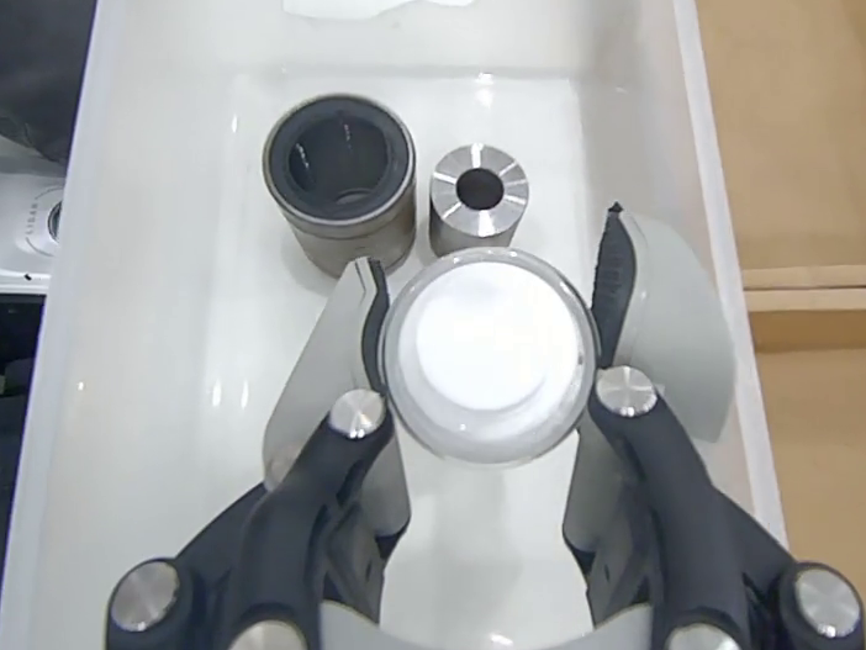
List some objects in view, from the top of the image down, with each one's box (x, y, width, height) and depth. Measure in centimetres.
- metal cylinder with hole: [263, 95, 153, 181]; 24.2 cm
- metal cylinder with hole: [428, 143, 100, 114]; 23.5 cm

